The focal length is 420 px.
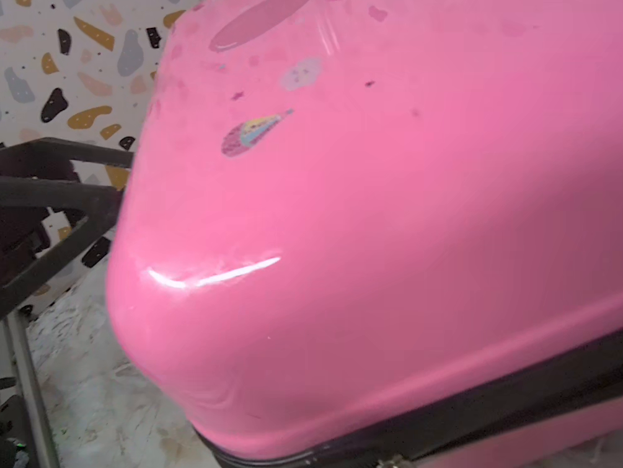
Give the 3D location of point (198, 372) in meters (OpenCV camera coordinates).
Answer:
(-0.036, 0.042, 0.132)

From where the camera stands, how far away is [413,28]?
15.9cm

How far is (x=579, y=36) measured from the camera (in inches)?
4.64

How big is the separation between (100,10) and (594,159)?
2.321 feet

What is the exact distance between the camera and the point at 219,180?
147mm

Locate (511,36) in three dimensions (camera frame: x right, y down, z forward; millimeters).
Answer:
(61, -55, 130)

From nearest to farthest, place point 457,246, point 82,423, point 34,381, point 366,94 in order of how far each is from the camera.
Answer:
1. point 457,246
2. point 366,94
3. point 82,423
4. point 34,381

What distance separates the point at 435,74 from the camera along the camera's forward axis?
0.439 ft

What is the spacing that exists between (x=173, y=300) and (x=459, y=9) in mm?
136

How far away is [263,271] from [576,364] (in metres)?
0.12

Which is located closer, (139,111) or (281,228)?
(281,228)

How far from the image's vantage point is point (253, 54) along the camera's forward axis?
0.706 ft

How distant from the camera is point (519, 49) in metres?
0.12

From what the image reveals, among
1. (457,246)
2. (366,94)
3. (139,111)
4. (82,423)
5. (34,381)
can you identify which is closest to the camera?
(457,246)

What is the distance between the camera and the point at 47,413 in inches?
18.24

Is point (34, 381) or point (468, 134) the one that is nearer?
point (468, 134)

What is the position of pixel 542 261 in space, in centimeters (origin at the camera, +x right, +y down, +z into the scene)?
(6.7, 0.8, 12.0)

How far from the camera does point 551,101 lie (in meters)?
0.11

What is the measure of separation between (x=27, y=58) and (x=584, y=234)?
70.7 cm

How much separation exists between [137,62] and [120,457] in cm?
54.6

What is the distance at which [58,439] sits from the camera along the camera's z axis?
1.406ft

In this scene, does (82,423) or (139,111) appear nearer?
(82,423)

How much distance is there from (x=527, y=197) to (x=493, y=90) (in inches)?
1.20
